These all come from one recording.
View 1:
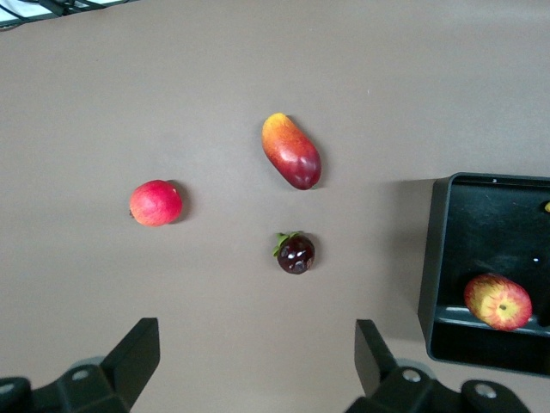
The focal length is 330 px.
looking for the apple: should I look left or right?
Right.
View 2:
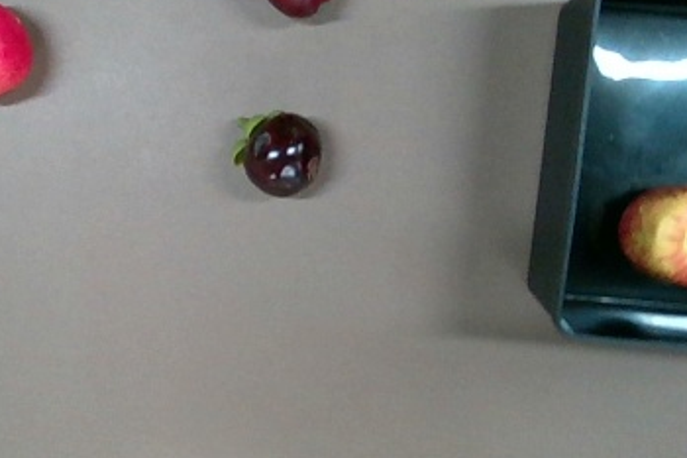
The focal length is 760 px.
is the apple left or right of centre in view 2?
Right.
